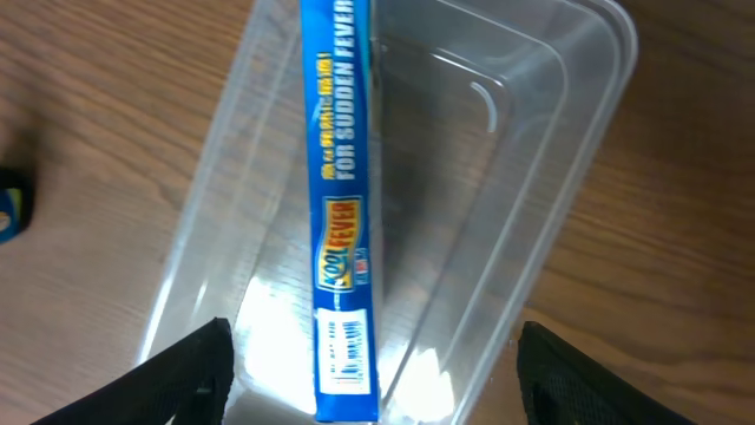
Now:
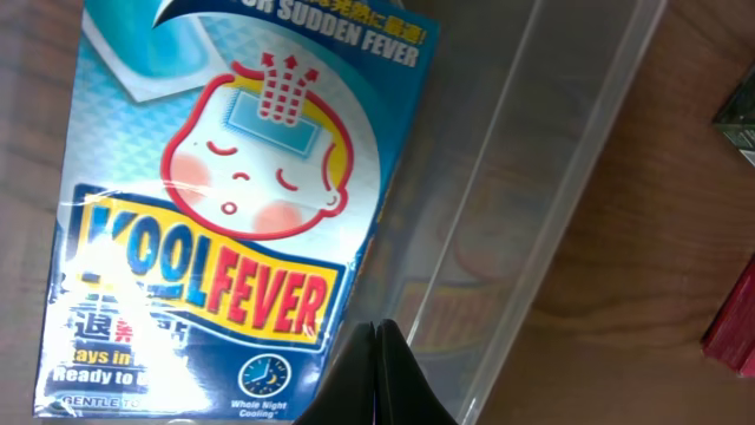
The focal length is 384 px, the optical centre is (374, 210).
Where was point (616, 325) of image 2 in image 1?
[723, 387]
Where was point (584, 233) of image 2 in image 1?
[658, 274]
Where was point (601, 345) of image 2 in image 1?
[704, 408]
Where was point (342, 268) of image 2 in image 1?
moved
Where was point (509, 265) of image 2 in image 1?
[574, 295]
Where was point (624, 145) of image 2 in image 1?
[693, 191]
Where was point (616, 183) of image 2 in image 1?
[689, 227]
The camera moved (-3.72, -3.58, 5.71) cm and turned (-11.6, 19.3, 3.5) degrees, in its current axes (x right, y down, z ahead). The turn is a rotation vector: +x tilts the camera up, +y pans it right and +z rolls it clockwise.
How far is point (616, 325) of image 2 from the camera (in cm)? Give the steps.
Same point in image 1: (723, 387)
Lens distortion: small
With the camera's turn undone = (723, 387) rotated by (11.6, -19.3, -3.5) degrees = (530, 262)
Parallax in x = 530 - 616 = -86 px
Pixels from centre = 530 - 374 = 156 px
Depth = (focal length * move right - pixels from centre * move ahead) / parallax = (384 * (-3.72) - 156 * 5.71) / (-86) = (-1428.48 - 890.76) / (-86) = -2319.24 / (-86) = 27.0 cm
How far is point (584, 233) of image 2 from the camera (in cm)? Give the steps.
Same point in image 1: (658, 274)
Lens distortion: small
With the camera's turn undone = (658, 274) rotated by (11.6, -19.3, -3.5) degrees = (492, 180)
Parallax in x = 492 - 584 = -92 px
Pixels from centre = 492 - 374 = 118 px
Depth = (focal length * move right - pixels from centre * move ahead) / parallax = (384 * (-3.72) - 118 * 5.71) / (-92) = (-1428.48 - 673.78) / (-92) = -2102.26 / (-92) = 22.9 cm
